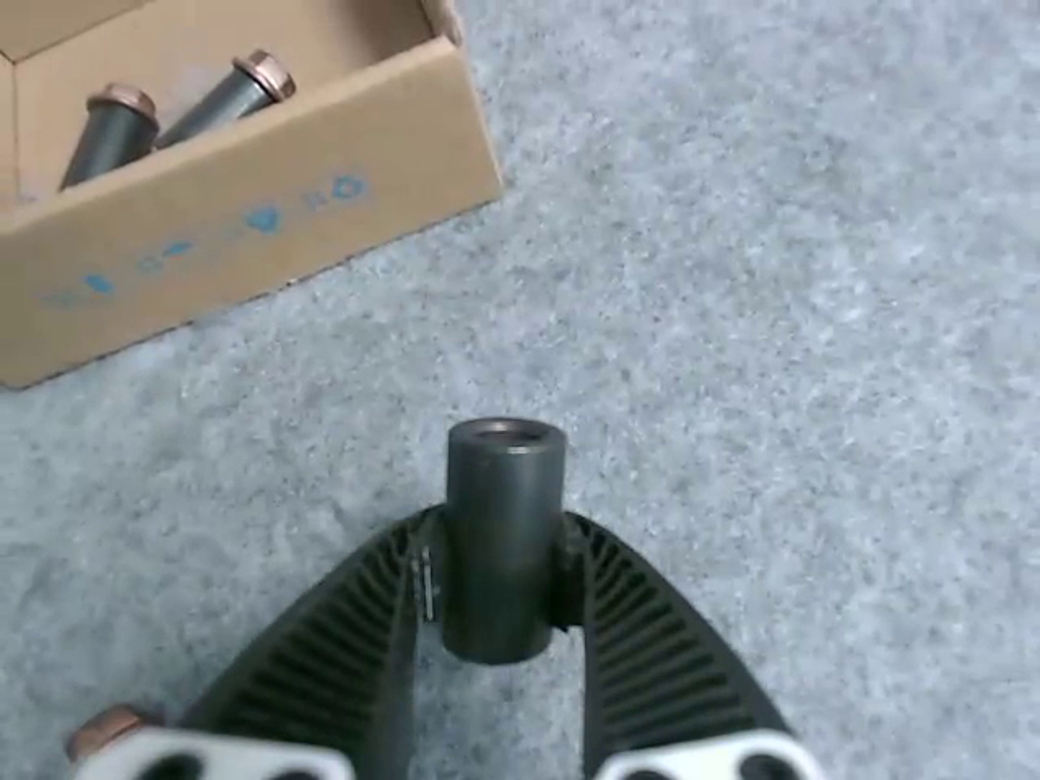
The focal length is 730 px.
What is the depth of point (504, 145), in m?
0.21
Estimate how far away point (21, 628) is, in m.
0.18
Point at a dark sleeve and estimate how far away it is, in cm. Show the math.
Pixel: (501, 520)
Endpoints: (502, 664), (506, 418)
Size in pixels = √((506 − 502)² + (664 − 418)²) = 246 px
Real size ≈ 4.0 cm
Depth = focal length × real size / size in pixels = 730 × 4.0 / 246 = 11.9 cm
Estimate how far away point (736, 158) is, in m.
0.20
